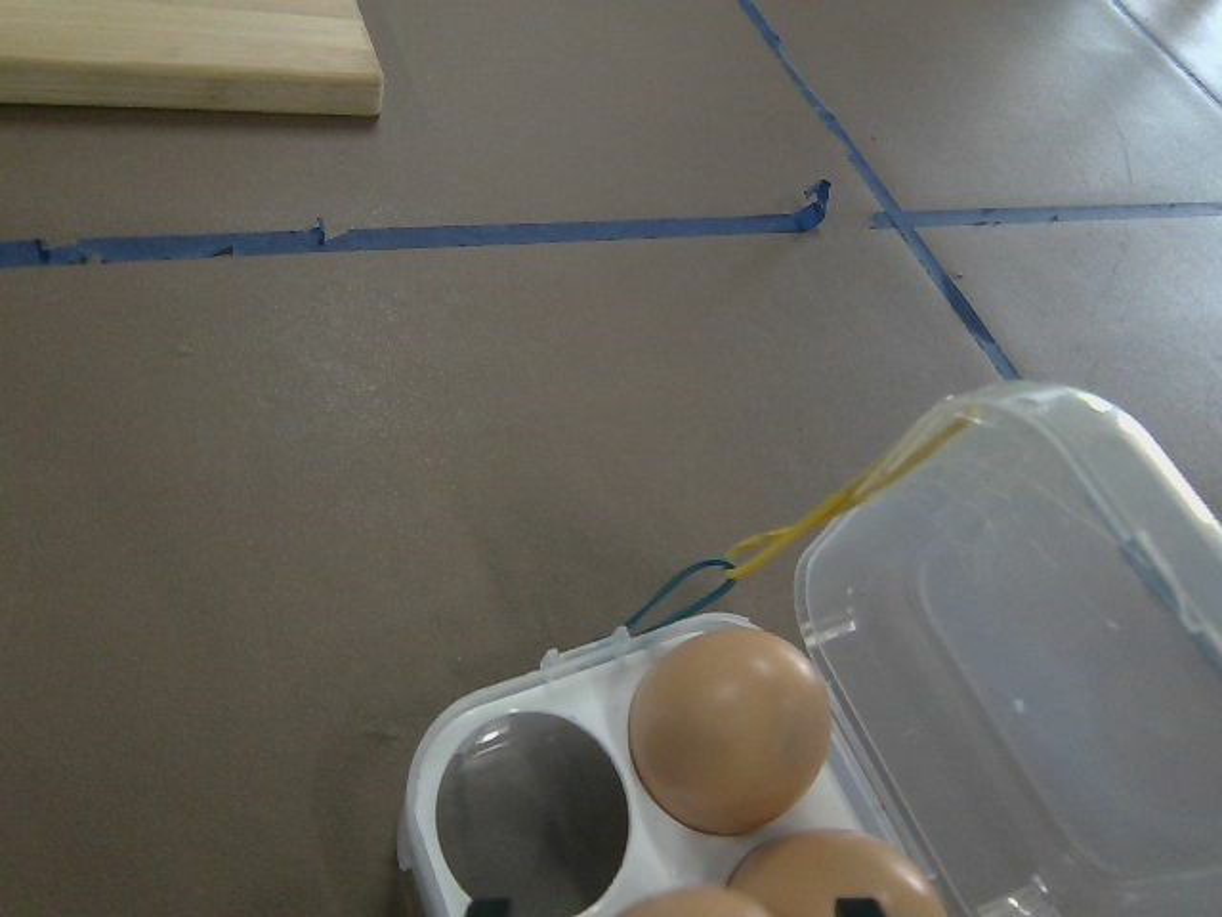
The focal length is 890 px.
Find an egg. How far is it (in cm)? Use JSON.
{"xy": [732, 715], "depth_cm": 19.0}
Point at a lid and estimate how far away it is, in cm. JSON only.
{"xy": [1012, 616], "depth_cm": 19.0}
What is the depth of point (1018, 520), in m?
0.173
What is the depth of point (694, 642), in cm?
20.5
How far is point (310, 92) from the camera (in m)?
0.323
